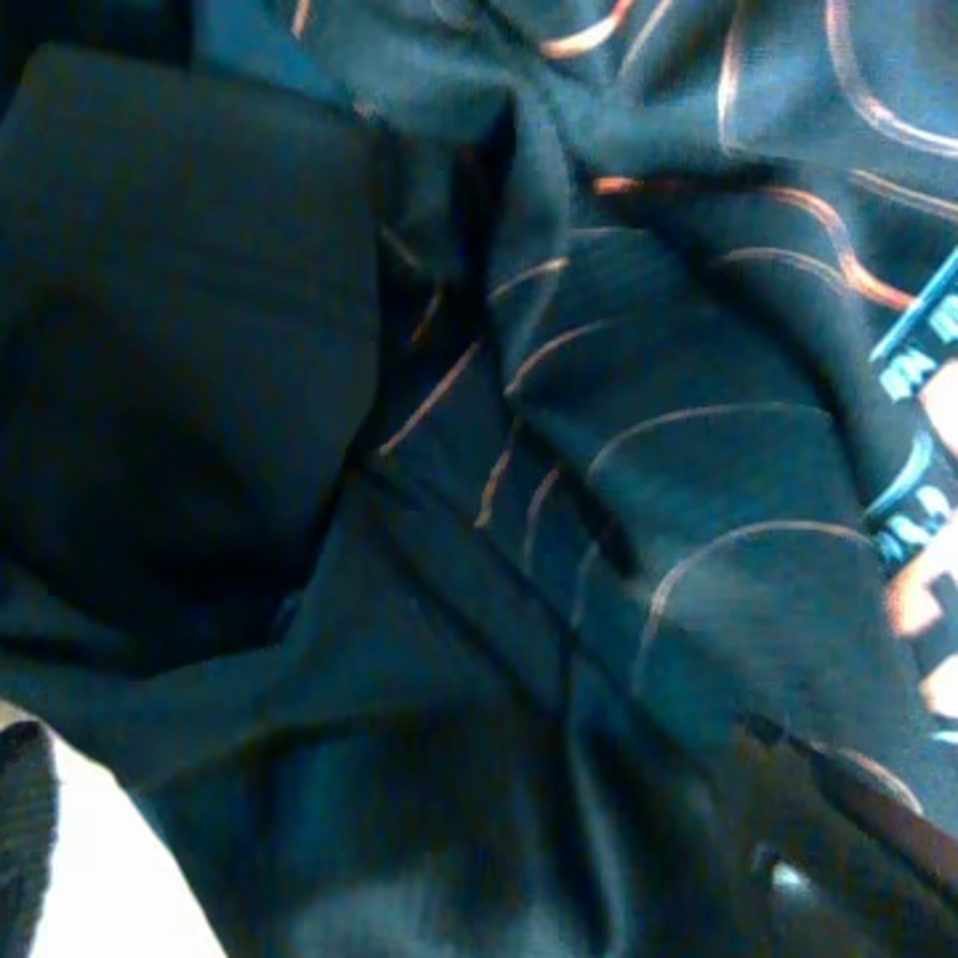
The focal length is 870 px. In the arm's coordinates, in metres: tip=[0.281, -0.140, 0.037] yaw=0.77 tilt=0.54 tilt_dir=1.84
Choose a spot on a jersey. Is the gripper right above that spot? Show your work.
Jersey: at (735, 349)
Where the gripper would land: (359, 770)
Error right in the picture ~ 0.045 m
Error up in the picture ~ 0.051 m
Picture right, in the arm's axes = (cos(yaw), sin(yaw)) = (cos(0.77), sin(0.77)) = (0.718, 0.696)
Picture up, in the arm's axes = (-sin(yaw), cos(yaw)) = (-0.696, 0.718)
Move = error right * picture right + error up * picture up = 0.045 * (0.718, 0.696) + 0.051 * (-0.696, 0.718) = (-0.003, 0.068) m
Target = tip + move = (0.281, -0.140) + (-0.003, 0.068) = (0.278, -0.072) m
Distance to move = sqrt((-0.003)**2 + 0.068**2) = 0.068 m
Lined up (within 0.02 m)? 0.068 >= 0.02, so no
